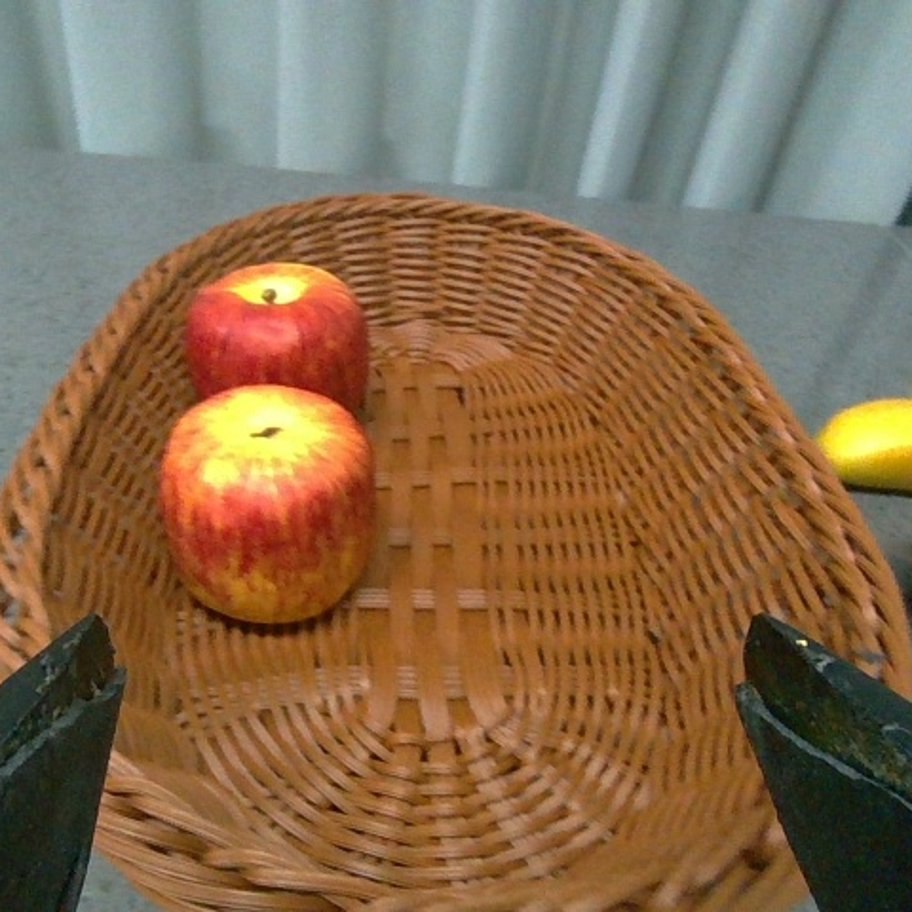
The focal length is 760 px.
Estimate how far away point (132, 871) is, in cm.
14.0
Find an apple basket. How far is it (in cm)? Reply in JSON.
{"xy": [504, 730], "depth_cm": 21.8}
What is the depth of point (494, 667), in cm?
23.4
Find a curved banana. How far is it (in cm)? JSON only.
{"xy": [888, 445], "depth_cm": 31.2}
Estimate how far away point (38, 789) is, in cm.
7.9
